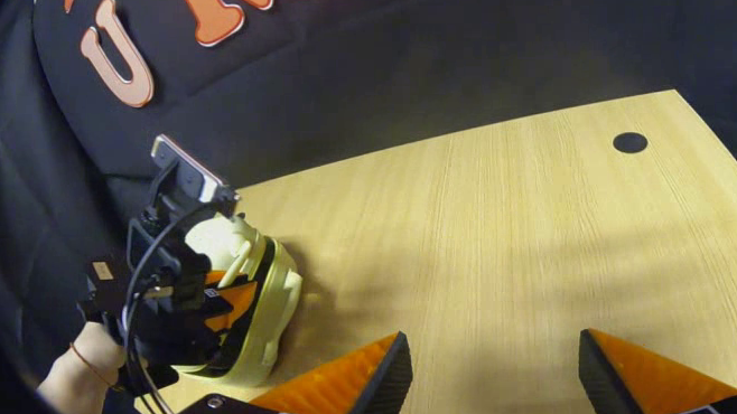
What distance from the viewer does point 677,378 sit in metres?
0.07

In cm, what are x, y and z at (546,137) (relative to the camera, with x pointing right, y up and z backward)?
(29.1, 13.3, -53.7)

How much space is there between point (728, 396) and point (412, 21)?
0.58m

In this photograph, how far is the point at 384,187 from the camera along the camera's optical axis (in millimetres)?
657

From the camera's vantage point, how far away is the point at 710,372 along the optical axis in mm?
186

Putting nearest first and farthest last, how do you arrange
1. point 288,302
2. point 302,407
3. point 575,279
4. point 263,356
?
1. point 302,407
2. point 575,279
3. point 263,356
4. point 288,302

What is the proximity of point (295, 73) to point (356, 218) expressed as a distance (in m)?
0.31

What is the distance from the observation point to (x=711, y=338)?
20.6 cm

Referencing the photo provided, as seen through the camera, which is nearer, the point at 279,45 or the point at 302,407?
the point at 302,407

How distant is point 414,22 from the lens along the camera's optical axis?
18.96 inches

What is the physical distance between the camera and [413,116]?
0.65 m

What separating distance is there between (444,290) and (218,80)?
23.55 inches

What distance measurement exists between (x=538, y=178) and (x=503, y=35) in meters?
0.26

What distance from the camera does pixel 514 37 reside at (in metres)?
0.46

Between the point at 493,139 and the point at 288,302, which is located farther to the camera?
the point at 493,139

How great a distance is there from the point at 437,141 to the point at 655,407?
65.5cm

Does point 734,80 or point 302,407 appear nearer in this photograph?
point 302,407

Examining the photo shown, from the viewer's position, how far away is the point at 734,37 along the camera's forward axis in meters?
0.30

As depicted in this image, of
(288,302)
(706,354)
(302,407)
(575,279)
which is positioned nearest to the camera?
(302,407)

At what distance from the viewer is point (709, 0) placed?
275mm

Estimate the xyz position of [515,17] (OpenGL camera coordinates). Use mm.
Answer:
(198, 321, -433)

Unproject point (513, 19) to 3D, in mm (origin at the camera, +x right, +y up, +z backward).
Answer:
(196, 319, -438)

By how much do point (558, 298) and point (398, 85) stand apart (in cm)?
46.2
